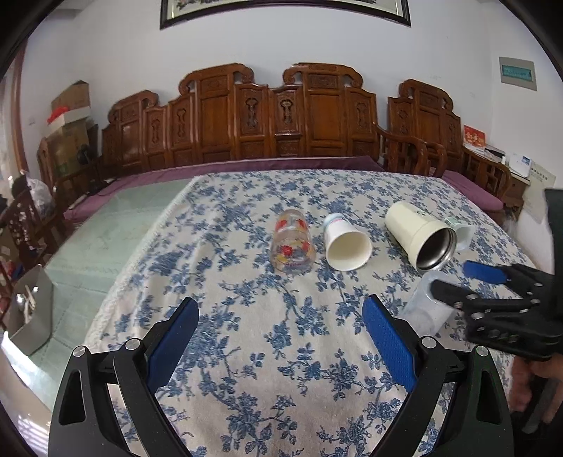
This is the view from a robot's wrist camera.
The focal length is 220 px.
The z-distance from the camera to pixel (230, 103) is 115.6cm.
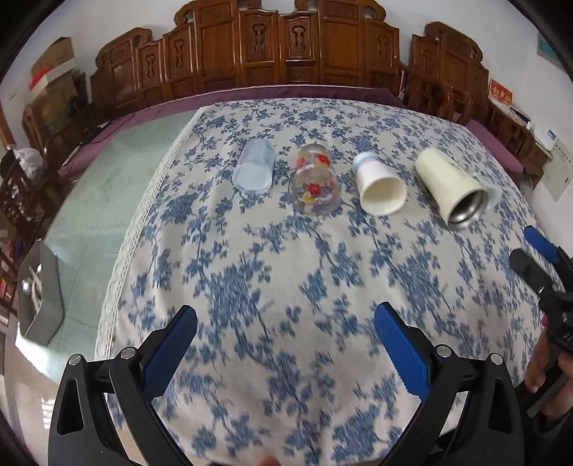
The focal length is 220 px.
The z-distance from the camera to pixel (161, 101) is 101.8cm.
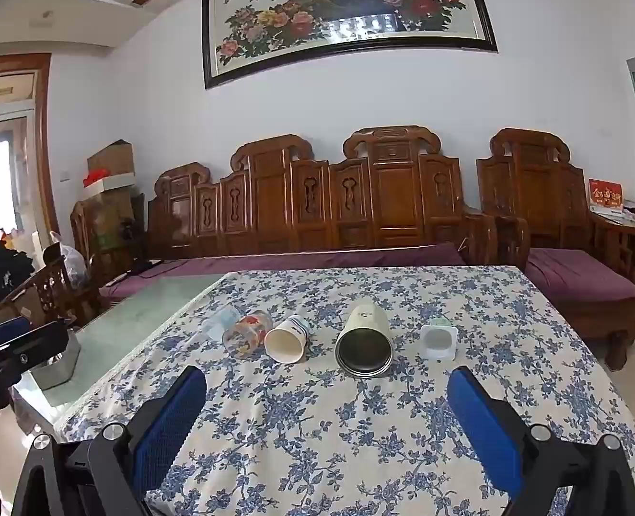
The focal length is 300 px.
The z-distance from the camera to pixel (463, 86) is 128.2cm.
